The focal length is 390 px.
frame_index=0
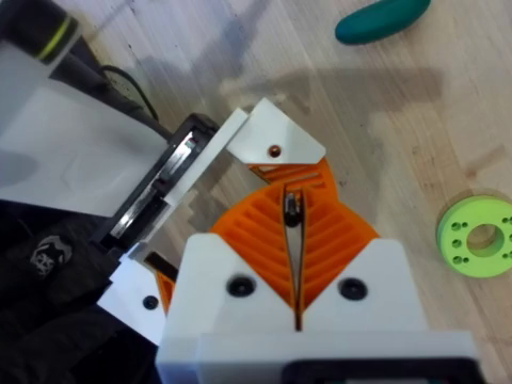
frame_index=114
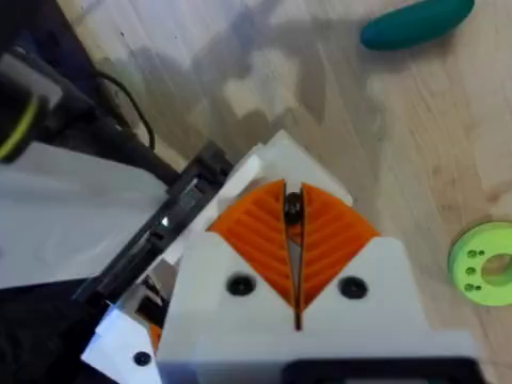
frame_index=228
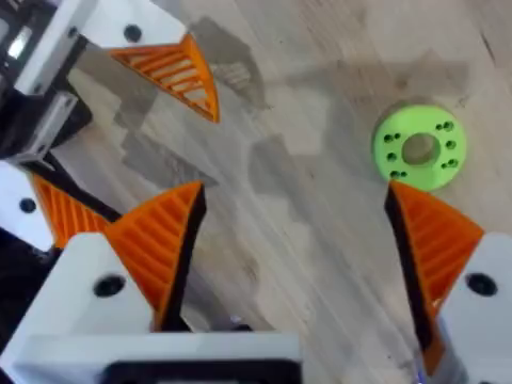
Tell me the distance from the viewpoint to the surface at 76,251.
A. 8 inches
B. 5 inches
B
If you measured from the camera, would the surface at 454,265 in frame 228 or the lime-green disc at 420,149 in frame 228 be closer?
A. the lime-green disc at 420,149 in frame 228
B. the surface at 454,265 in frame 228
B
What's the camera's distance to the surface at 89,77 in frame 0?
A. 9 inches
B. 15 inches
A
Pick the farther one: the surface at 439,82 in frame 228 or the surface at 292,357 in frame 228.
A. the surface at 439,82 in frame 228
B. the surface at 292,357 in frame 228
A
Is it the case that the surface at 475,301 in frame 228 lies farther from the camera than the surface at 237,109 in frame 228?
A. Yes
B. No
B
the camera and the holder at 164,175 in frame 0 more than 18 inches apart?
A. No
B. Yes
A
